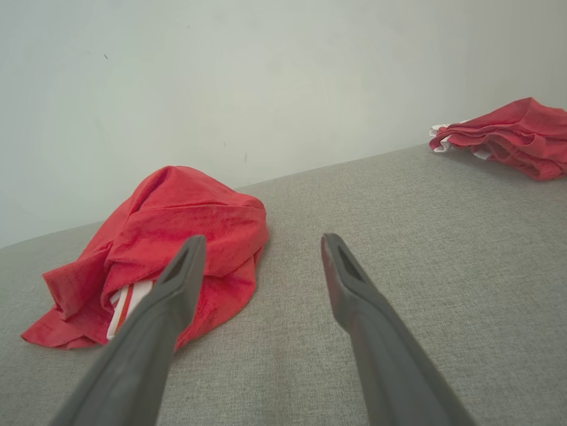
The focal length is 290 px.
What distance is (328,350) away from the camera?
6.91 inches

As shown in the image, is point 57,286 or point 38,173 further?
point 38,173

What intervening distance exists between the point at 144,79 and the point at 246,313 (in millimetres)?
510

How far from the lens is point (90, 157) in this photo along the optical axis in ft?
1.993

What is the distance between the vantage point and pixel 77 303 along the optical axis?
193 millimetres

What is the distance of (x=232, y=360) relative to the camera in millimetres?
185

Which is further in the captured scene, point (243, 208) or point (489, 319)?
point (243, 208)

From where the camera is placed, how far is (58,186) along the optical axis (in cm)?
64.1

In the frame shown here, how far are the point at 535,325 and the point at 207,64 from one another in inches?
22.27

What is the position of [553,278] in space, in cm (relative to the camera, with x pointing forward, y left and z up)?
(18.1, -17.4, -4.2)

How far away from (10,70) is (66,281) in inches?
23.90

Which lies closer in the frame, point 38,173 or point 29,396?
point 29,396

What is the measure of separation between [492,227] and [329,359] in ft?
0.561

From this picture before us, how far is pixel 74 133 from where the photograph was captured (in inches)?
23.07

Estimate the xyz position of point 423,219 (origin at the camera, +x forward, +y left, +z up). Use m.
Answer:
(0.259, -0.125, -0.006)

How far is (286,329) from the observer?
0.640ft

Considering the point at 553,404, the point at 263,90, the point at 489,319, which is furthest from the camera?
the point at 263,90

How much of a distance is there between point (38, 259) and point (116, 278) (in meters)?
0.312

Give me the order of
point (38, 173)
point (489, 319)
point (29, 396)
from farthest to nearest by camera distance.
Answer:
1. point (38, 173)
2. point (29, 396)
3. point (489, 319)

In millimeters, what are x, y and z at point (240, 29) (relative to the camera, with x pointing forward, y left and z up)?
(500, 73, 307)

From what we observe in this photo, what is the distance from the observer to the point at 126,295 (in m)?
0.193

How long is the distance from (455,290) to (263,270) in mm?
145

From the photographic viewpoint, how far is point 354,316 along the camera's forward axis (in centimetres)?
7.7
